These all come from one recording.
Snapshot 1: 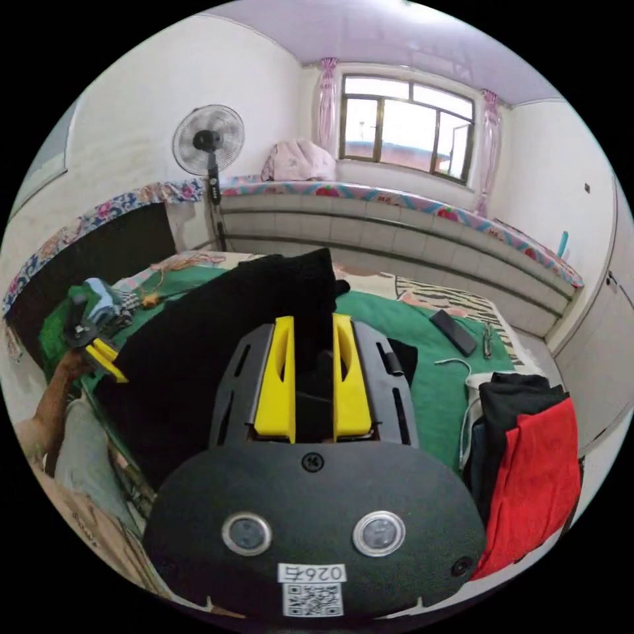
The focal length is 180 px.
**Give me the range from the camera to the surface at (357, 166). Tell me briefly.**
It's about 2.43 metres away.

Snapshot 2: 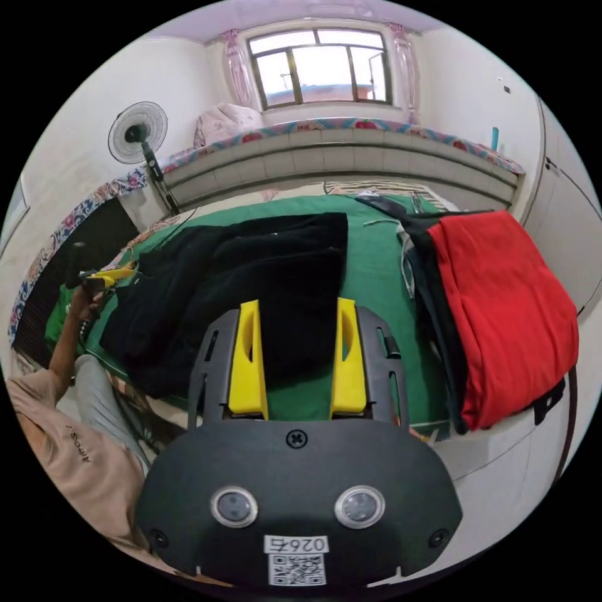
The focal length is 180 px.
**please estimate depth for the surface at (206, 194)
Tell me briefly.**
The camera is 1.38 metres from the surface at (206, 194).

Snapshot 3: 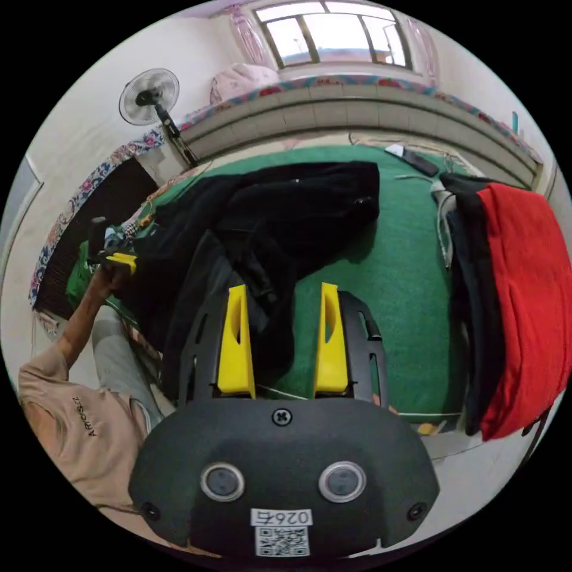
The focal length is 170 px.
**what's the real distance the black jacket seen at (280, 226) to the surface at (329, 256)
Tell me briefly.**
It's about 0.12 metres.

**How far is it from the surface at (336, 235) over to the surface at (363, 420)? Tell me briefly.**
Straight line: 0.30 metres.

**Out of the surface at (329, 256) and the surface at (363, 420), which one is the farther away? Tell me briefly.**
The surface at (329, 256) is further.

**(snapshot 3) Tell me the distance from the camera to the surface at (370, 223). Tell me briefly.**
About 0.31 metres.

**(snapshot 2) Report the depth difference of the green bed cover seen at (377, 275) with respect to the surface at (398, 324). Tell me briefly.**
It's 0.08 metres deeper.

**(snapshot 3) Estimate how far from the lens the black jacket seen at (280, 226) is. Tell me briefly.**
I'd estimate 0.33 metres.

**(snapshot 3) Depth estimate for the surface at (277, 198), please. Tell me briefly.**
Its depth is about 0.37 metres.

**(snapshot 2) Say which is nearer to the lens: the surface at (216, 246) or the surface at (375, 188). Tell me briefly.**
Pretty sure it's the surface at (216, 246).

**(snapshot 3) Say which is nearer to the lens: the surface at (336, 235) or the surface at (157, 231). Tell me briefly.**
The surface at (336, 235), I think.

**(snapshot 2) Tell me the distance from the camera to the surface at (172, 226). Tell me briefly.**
Somewhere near 0.82 metres.

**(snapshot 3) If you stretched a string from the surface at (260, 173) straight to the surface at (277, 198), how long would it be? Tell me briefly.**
It comes to 0.18 metres.

